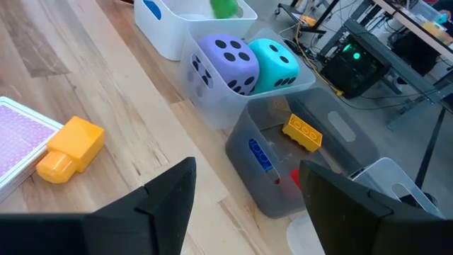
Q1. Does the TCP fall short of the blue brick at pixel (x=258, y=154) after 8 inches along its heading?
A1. No

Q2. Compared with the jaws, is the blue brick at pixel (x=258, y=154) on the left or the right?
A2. Right

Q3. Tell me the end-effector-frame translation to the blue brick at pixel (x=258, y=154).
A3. Right by 1.0 inches, down by 2.5 inches, forward by 5.4 inches

